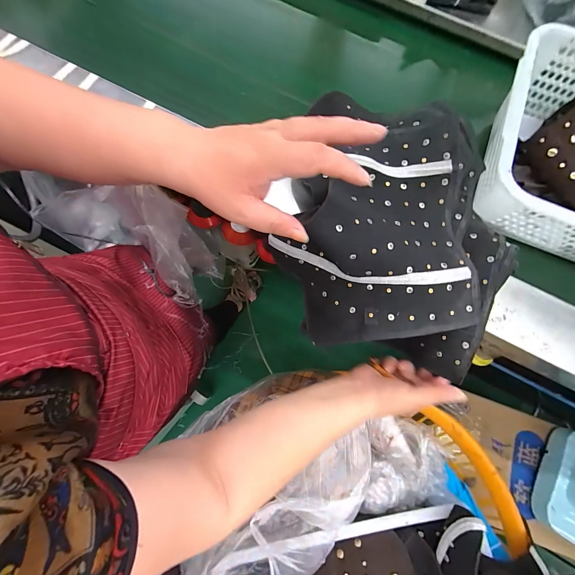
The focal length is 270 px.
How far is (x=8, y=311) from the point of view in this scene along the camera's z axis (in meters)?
0.175

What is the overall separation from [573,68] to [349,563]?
77.8 centimetres

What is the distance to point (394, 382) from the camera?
329 mm

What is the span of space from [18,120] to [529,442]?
93.8 cm

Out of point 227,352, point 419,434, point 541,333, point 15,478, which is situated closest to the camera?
point 15,478

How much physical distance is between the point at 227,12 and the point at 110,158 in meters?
0.631

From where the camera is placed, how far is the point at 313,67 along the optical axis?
622mm

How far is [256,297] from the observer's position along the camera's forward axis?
40.72 inches

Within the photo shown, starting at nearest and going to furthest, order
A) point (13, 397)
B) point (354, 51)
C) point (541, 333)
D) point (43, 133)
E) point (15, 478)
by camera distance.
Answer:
1. point (15, 478)
2. point (13, 397)
3. point (43, 133)
4. point (541, 333)
5. point (354, 51)

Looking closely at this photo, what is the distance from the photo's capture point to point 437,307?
30.9 cm

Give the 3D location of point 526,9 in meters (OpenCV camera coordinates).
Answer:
(0.427, -0.499, 0.485)

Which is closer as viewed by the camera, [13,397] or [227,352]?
[13,397]

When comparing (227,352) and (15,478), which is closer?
(15,478)

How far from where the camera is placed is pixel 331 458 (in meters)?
0.397

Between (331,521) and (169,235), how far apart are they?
0.518 meters

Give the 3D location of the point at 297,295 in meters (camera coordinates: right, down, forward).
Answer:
(0.041, 0.033, 1.093)

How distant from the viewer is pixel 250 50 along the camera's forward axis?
64.6 centimetres

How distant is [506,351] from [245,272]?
2.609 feet

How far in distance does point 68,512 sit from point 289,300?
0.953 metres

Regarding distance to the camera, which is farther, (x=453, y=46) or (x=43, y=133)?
(x=453, y=46)

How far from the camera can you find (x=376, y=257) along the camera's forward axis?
11.37 inches

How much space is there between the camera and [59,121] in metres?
0.203

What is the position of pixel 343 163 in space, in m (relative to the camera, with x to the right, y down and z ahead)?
(0.039, -0.087, 0.190)
